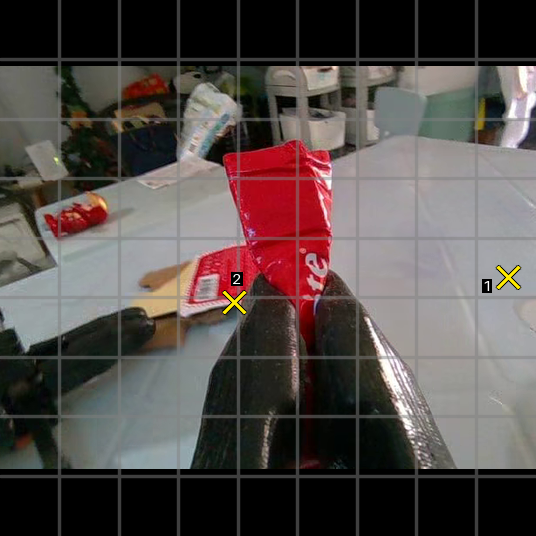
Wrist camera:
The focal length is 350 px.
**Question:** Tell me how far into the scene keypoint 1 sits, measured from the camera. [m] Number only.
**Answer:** 0.286

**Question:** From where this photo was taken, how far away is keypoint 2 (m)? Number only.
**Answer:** 0.273

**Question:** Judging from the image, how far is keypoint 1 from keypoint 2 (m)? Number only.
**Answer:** 0.220

